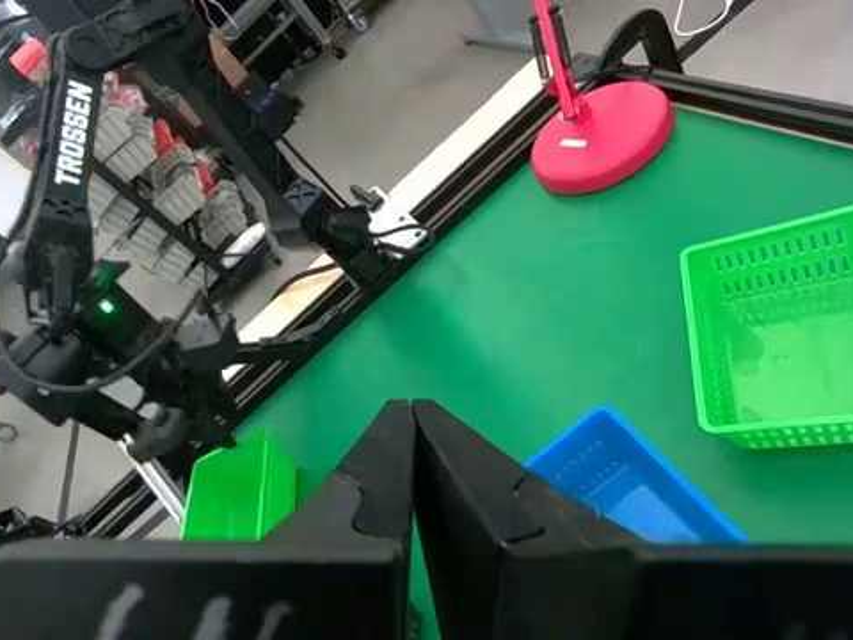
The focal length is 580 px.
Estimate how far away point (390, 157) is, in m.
2.56
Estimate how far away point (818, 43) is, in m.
1.52
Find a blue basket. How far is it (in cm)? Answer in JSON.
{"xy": [601, 463], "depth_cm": 39.6}
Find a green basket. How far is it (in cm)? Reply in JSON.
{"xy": [802, 304], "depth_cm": 39.2}
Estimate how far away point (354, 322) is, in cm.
71.6
